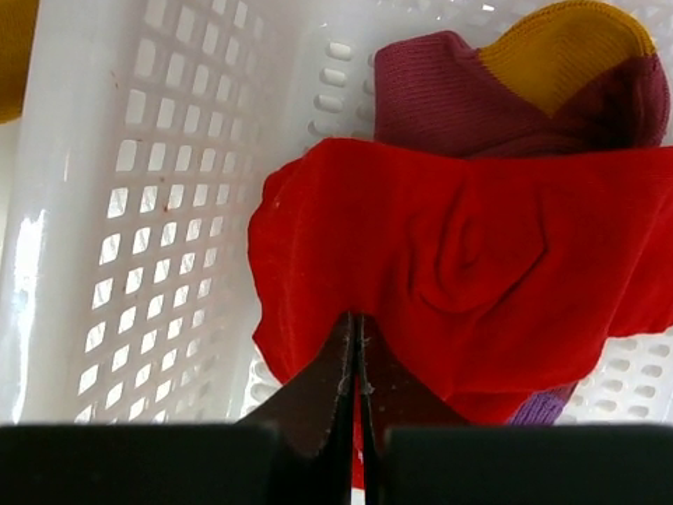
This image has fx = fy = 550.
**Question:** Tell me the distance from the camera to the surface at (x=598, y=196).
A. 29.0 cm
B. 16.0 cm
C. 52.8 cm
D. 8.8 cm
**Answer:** B

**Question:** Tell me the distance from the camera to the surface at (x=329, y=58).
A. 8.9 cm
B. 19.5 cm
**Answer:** B

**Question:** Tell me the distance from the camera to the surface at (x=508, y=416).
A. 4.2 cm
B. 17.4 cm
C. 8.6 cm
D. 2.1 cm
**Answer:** B

